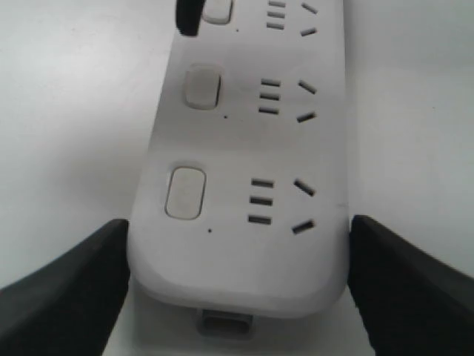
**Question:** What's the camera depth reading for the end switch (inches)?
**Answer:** about 4.6 inches

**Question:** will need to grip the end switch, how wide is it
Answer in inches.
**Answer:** about 0.4 inches

